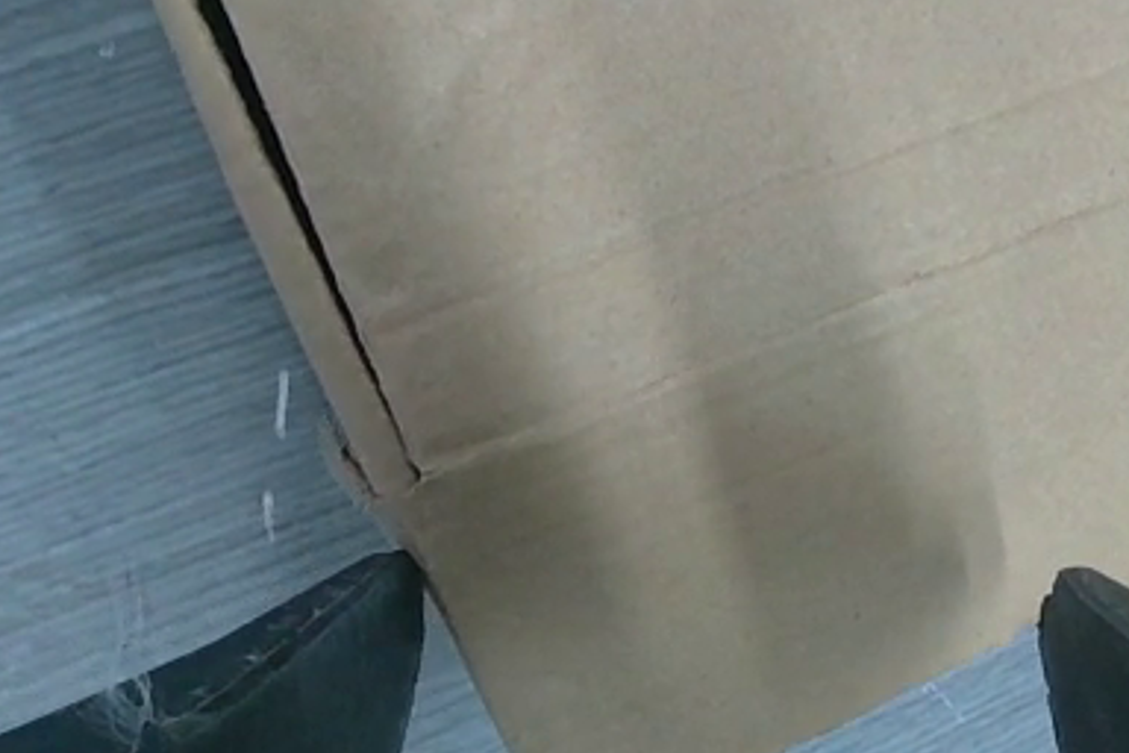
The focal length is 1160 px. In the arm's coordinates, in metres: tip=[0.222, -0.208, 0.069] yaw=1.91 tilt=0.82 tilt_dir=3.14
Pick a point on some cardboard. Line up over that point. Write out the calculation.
Cardboard: at (839, 183)
Going straight down, the gripper lands at: (722, 571)
Error right in the image ~ 0.012 m
Error up in the image ~ 0.049 m
Image right, in the arm's axes = (cos(yaw), sin(yaw)) = (cos(1.91), sin(1.91)) = (-0.333, 0.943)
Image up, in the arm's axes = (-sin(yaw), cos(yaw)) = (-0.943, -0.333)
Move = error right * image right + error up * image up = 0.012 * (-0.333, 0.943) + 0.049 * (-0.943, -0.333) = (-0.050, -0.005) m
Target = tip + move = (0.222, -0.208) + (-0.050, -0.005) = (0.172, -0.213) m
Length of the move = sqrt((-0.050)**2 + (-0.005)**2) = 0.050 m
Already lined up (within 0.02 m)? 0.050 >= 0.02, so no
